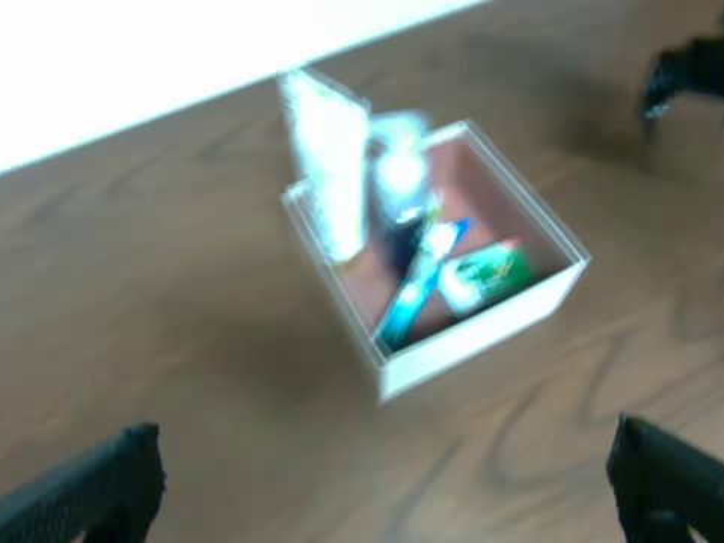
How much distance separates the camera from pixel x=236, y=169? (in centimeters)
about 59.0 cm

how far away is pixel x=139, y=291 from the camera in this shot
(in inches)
about 19.9 in

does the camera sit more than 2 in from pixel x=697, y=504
yes

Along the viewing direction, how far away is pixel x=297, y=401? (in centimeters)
about 43.7 cm

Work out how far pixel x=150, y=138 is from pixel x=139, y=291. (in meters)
about 0.229 m

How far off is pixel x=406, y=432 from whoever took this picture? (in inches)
about 16.5 in

